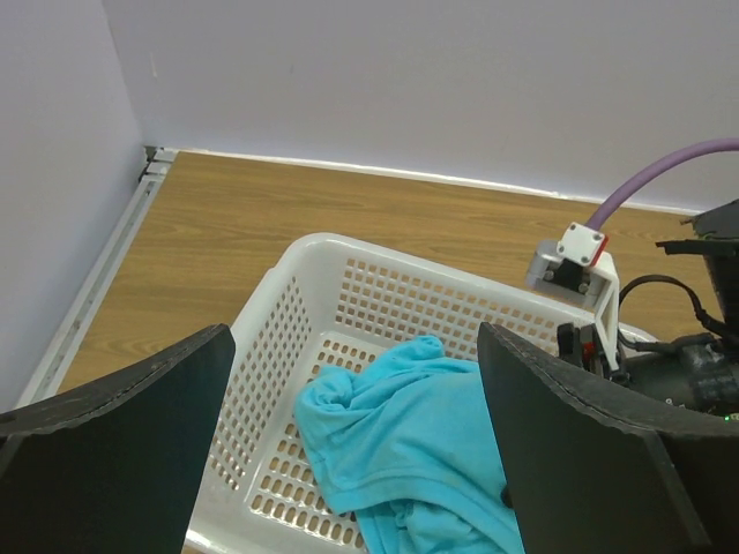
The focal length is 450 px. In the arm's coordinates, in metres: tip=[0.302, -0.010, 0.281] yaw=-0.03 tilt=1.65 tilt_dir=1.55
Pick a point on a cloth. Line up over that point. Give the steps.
Cloth: pixel (401, 449)
Going straight down, the gripper lands at: (319, 543)
Error right in the image ≈ 0.054 m
Error up in the image ≈ 0.049 m
Image right, in the arm's axes = (cos(yaw), sin(yaw)) = (cos(-0.03), sin(-0.03)) = (1.000, -0.030)
Image up, in the arm's axes = (-sin(yaw), cos(yaw)) = (0.030, 1.000)
Move = error right * image right + error up * image up = 0.054 * (1.000, -0.030) + 0.049 * (0.030, 1.000) = (0.055, 0.047) m
New position = tip + move = (0.302, -0.010) + (0.055, 0.047) = (0.357, 0.037) m
Distance to move = sqrt(0.055^2 + 0.047^2) = 0.072 m
Lined up to begin with (within 0.02 m)? 0.072 >= 0.02, so no
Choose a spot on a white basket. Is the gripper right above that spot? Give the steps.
White basket: pixel (340, 299)
Going straight down, the gripper lands at: (319, 543)
Error right in the image ≈ 0.002 m
Error up in the image ≈ 0.200 m
Image right, in the arm's axes = (cos(yaw), sin(yaw)) = (cos(-0.03), sin(-0.03)) = (1.000, -0.030)
Image up, in the arm's axes = (-sin(yaw), cos(yaw)) = (0.030, 1.000)
Move = error right * image right + error up * image up = 0.002 * (1.000, -0.030) + 0.200 * (0.030, 1.000) = (0.008, 0.200) m
New position = tip + move = (0.302, -0.010) + (0.008, 0.200) = (0.310, 0.190) m
Distance to move = sqrt(0.008^2 + 0.200^2) = 0.200 m
Lined up (within 0.02 m)? 0.200 >= 0.02, so no
